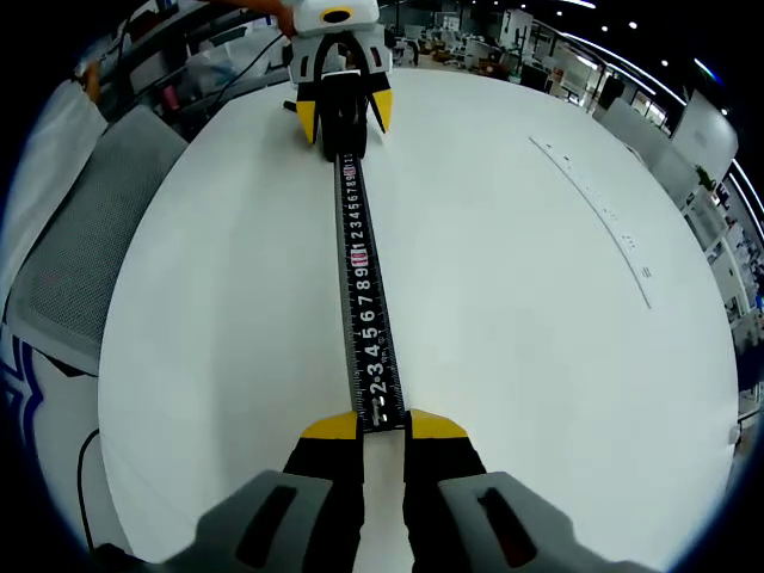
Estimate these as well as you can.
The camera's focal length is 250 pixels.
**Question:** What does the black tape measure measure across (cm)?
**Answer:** 2.4 centimetres

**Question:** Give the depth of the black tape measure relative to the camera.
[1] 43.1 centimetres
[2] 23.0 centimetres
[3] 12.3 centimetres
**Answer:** [3]

